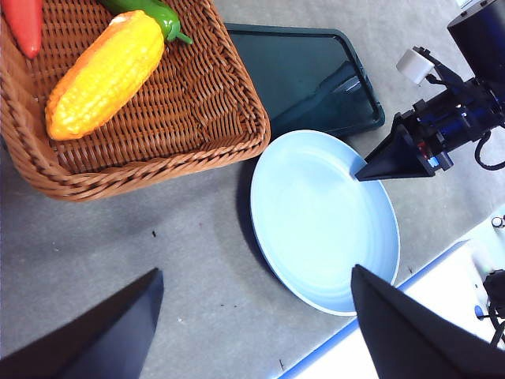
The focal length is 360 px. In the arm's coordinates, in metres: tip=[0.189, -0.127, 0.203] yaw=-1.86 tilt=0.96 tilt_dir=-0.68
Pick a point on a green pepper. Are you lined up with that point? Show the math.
Green pepper: pixel (152, 13)
Spot straight below the gripper: (141, 338)
Offset right in the image ≈ -0.044 m (as if seen from straight overhead; perspective puts the point's pixel right of the landing spot)
Offset up in the image ≈ 0.260 m
Image right, in the arm's axes = (cos(yaw), sin(yaw)) = (cos(-1.86), sin(-1.86)) = (-0.285, -0.958)
Image up, in the arm's axes = (-sin(yaw), cos(yaw)) = (0.958, -0.285)
Move = offset right * image right + offset up * image up = -0.044 * (-0.285, -0.958) + 0.260 * (0.958, -0.285) = (0.262, -0.032) m
Goal = tip + move = (0.189, -0.127) + (0.262, -0.032) = (0.451, -0.159) m
Distance to move = sqrt(0.262^2 + (-0.032)^2) = 0.264 m
Lined up (within 0.02 m)? 0.264 >= 0.02, so no
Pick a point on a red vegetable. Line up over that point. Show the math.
Red vegetable: pixel (24, 24)
Spot straight below the gripper: (141, 338)
Offset right in the image ≈ -0.131 m
Offset up in the image ≈ 0.209 m
Image right, in the arm's axes = (cos(yaw), sin(yaw)) = (cos(-1.86), sin(-1.86)) = (-0.285, -0.958)
Image up, in the arm's axes = (-sin(yaw), cos(yaw)) = (0.958, -0.285)
Move = offset right * image right + offset up * image up = -0.131 * (-0.285, -0.958) + 0.209 * (0.958, -0.285) = (0.238, 0.066) m
Goal = tip + move = (0.189, -0.127) + (0.238, 0.066) = (0.427, -0.061) m
Distance to move = sqrt(0.238^2 + 0.066^2) = 0.247 m
Lined up to begin with (within 0.02 m)? 0.247 >= 0.02, so no
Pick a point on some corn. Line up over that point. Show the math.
Corn: pixel (105, 75)
Spot straight below the gripper: (141, 338)
Offset right in the image ≈ -0.067 m
Offset up in the image ≈ 0.170 m
Image right, in the arm's axes = (cos(yaw), sin(yaw)) = (cos(-1.86), sin(-1.86)) = (-0.285, -0.958)
Image up, in the arm's axes = (-sin(yaw), cos(yaw)) = (0.958, -0.285)
Move = offset right * image right + offset up * image up = -0.067 * (-0.285, -0.958) + 0.170 * (0.958, -0.285) = (0.182, 0.016) m
Goal = tip + move = (0.189, -0.127) + (0.182, 0.016) = (0.371, -0.111) m
Distance to move = sqrt(0.182^2 + 0.016^2) = 0.183 m
Lined up to begin with (within 0.02 m)? 0.183 >= 0.02, so no
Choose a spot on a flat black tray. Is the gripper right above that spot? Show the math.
Flat black tray: pixel (308, 75)
Spot straight below the gripper: (141, 338)
Offset right in the image ≈ 0.165 m
Offset up in the image ≈ 0.331 m
Image right, in the arm's axes = (cos(yaw), sin(yaw)) = (cos(-1.86), sin(-1.86)) = (-0.285, -0.958)
Image up, in the arm's axes = (-sin(yaw), cos(yaw)) = (0.958, -0.285)
Move = offset right * image right + offset up * image up = 0.165 * (-0.285, -0.958) + 0.331 * (0.958, -0.285) = (0.270, -0.252) m
Goal = tip + move = (0.189, -0.127) + (0.270, -0.252) = (0.459, -0.379) m
Distance to move = sqrt(0.270^2 + (-0.252)^2) = 0.369 m
Lined up (within 0.02 m)? 0.369 >= 0.02, so no
